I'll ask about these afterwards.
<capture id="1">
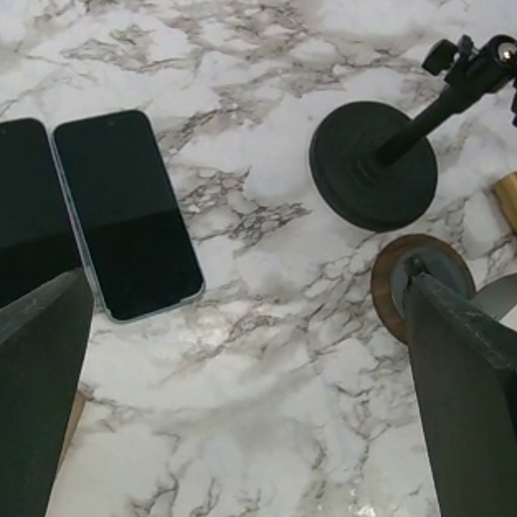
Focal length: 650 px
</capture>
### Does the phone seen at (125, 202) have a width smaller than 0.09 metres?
yes

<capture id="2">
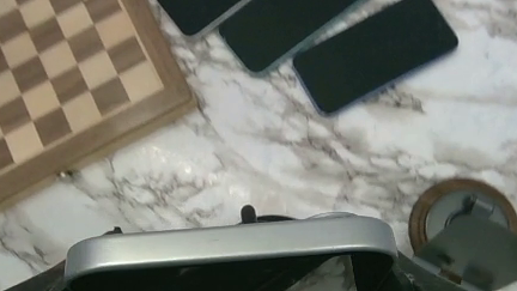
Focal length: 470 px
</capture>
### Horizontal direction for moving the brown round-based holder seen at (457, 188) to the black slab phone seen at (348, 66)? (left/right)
left

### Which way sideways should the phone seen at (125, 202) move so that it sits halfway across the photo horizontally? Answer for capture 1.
right

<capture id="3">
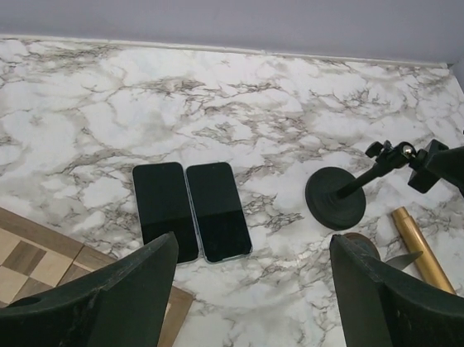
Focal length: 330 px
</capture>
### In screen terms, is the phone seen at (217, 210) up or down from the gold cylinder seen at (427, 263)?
up

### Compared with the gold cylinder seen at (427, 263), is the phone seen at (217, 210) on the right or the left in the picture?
left

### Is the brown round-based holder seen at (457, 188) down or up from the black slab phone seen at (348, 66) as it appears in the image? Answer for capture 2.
down

